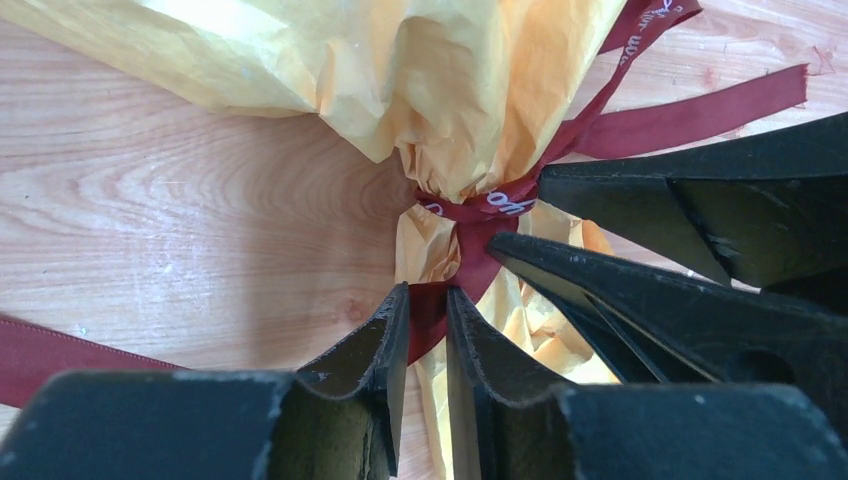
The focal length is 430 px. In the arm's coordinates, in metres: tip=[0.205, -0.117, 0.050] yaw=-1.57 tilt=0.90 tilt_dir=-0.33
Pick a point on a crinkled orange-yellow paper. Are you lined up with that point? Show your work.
Crinkled orange-yellow paper: pixel (440, 79)
Spot straight below the gripper: (427, 294)
Gap right in the picture ≈ -0.008 m, ignoring height (the point only appears right of the landing spot because of the viewpoint)
Gap up in the picture ≈ 0.064 m
Picture right, in the arm's axes = (cos(yaw), sin(yaw)) = (cos(-1.57), sin(-1.57)) = (0.001, -1.000)
Picture up, in the arm's axes = (-sin(yaw), cos(yaw)) = (1.000, 0.001)
Move = gap right × picture right + gap up × picture up = -0.008 × (0.001, -1.000) + 0.064 × (1.000, 0.001) = (0.064, 0.008) m
Target = tip + move = (0.205, -0.117) + (0.064, 0.008) = (0.269, -0.109) m
Length of the move = √(0.064² + 0.008²) = 0.064 m
Lined up (within 0.02 m)? 0.064 ≥ 0.02, so no
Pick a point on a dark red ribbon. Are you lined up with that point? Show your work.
Dark red ribbon: pixel (42, 352)
Spot straight below the gripper: (427, 294)
Gap right in the picture ≈ -0.121 m
Gap up in the picture ≈ -0.021 m
Picture right, in the arm's axes = (cos(yaw), sin(yaw)) = (cos(-1.57), sin(-1.57)) = (0.001, -1.000)
Picture up, in the arm's axes = (-sin(yaw), cos(yaw)) = (1.000, 0.001)
Move = gap right × picture right + gap up × picture up = -0.121 × (0.001, -1.000) + (-0.021) × (1.000, 0.001) = (-0.021, 0.121) m
Target = tip + move = (0.205, -0.117) + (-0.021, 0.121) = (0.184, 0.004) m
Length of the move = √((-0.021)² + 0.121²) = 0.123 m
Lined up (within 0.02 m)? 0.123 ≥ 0.02, so no
